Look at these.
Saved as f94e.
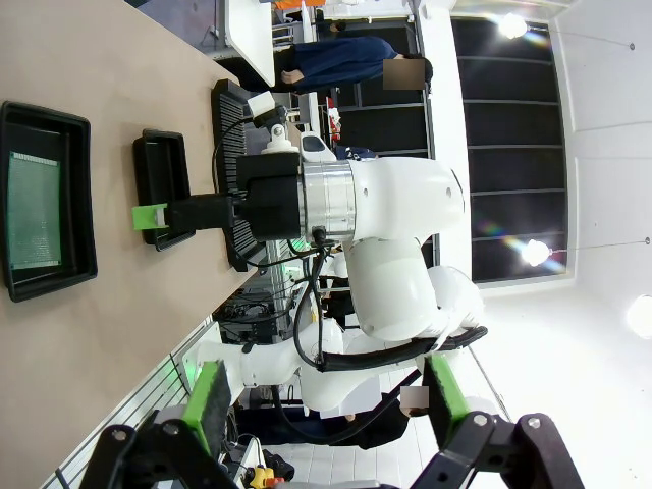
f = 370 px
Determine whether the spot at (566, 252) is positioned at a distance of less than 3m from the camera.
No.
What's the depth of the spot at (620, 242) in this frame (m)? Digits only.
3.67
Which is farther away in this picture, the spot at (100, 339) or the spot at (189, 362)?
spot at (189, 362)
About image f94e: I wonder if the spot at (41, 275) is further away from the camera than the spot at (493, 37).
No.
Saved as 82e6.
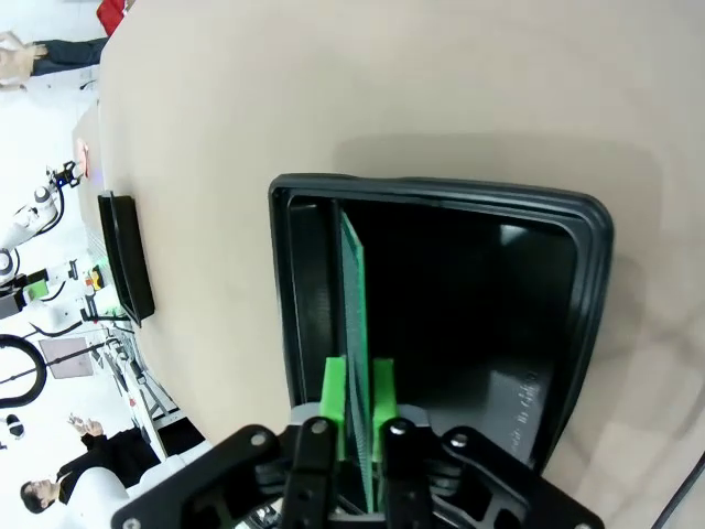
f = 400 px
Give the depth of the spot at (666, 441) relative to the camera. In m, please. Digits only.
0.10
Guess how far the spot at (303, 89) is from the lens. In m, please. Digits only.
0.18
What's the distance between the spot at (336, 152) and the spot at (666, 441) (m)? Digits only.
0.19
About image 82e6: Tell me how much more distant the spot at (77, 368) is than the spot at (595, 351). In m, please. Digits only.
2.20
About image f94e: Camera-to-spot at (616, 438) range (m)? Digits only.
2.12
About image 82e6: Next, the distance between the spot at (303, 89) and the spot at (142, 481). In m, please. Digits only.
0.77
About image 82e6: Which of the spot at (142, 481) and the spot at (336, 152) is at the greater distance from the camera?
spot at (142, 481)
